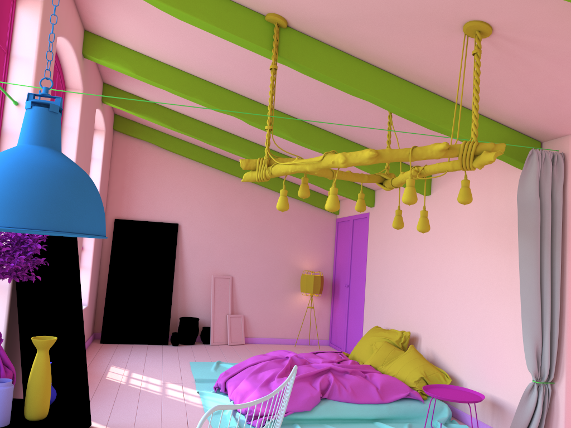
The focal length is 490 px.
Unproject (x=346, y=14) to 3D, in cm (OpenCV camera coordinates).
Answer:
(45, -154, 371)

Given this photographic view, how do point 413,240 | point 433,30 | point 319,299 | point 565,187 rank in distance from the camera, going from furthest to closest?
point 319,299 > point 413,240 > point 565,187 > point 433,30

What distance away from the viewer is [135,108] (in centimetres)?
753

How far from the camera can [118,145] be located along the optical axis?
9.23m

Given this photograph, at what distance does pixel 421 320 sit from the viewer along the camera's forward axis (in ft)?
21.5

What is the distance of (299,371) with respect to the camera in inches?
226

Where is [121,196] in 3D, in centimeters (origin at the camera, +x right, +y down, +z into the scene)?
(-304, -43, 919)

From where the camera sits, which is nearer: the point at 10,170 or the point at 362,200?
the point at 10,170

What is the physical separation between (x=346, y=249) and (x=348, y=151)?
352cm

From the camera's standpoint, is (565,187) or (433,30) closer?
(433,30)

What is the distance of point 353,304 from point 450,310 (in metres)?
3.13

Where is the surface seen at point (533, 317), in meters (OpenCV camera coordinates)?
(2.14, 0.84, 4.27)

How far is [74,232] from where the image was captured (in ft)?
5.42

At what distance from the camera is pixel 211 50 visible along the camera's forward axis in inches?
201

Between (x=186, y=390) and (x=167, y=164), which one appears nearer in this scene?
(x=186, y=390)

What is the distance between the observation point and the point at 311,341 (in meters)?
9.86

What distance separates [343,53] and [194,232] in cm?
592

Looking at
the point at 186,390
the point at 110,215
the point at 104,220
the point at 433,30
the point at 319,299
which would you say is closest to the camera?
the point at 104,220

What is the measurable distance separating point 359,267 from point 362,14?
18.7ft

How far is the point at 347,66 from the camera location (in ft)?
13.9

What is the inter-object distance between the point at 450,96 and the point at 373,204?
4.05 meters

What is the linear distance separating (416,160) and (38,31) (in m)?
3.11

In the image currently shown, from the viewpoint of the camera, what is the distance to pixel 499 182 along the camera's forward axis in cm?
525
